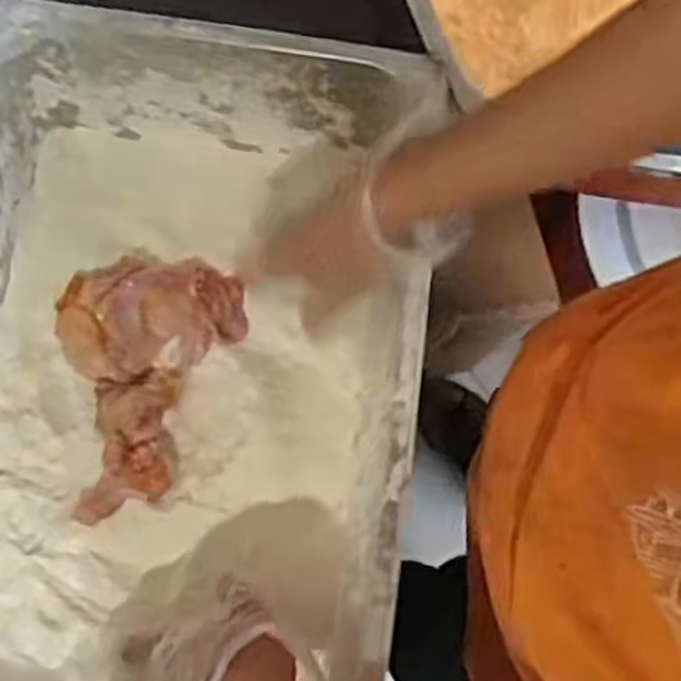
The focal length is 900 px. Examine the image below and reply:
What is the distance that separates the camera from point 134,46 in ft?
2.02

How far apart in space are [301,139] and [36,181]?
0.21m

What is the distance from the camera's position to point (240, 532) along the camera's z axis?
0.64 m

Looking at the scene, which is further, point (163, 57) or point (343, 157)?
point (343, 157)

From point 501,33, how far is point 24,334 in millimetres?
464

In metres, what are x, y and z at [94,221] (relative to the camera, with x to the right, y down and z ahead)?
(-0.196, -0.095, 0.692)

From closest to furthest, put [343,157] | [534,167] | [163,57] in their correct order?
[534,167] < [163,57] < [343,157]

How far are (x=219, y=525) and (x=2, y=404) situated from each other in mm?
189

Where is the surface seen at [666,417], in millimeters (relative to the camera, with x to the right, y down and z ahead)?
(146, 34, 428)

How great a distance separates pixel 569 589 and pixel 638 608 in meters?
0.04

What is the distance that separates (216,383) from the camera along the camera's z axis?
0.67m

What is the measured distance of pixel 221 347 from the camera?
674mm

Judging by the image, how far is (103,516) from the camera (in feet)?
2.06

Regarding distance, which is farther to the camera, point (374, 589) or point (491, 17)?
point (491, 17)

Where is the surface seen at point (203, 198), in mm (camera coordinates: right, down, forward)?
(-112, -115, 711)

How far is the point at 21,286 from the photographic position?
68.1 centimetres

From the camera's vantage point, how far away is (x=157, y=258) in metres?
0.70

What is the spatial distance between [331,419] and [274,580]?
0.390 ft

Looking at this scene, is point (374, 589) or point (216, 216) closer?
point (374, 589)

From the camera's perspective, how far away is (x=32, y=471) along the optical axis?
2.119ft

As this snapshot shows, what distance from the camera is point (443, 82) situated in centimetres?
60.7

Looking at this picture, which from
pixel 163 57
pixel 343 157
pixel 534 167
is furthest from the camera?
pixel 343 157

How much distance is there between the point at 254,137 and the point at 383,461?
0.30 metres
